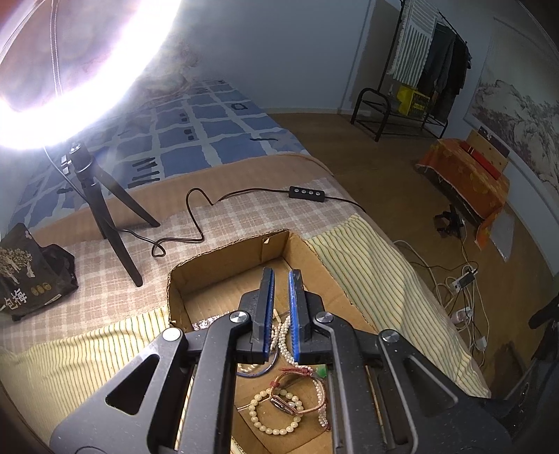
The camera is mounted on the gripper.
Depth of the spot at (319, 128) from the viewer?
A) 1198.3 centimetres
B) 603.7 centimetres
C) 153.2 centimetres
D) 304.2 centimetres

C

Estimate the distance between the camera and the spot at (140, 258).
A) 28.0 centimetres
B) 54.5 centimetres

A

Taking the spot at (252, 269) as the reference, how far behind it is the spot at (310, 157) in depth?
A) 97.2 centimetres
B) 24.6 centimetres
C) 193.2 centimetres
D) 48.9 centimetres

B

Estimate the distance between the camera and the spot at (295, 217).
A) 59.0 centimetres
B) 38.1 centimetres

B

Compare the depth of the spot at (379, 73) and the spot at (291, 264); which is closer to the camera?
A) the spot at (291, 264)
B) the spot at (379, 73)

A

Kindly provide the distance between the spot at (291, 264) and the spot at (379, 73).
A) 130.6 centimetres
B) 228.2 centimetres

B

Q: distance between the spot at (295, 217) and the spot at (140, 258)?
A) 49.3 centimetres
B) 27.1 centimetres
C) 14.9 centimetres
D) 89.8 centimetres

B

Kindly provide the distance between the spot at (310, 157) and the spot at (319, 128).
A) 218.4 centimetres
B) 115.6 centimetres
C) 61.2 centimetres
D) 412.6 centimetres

B

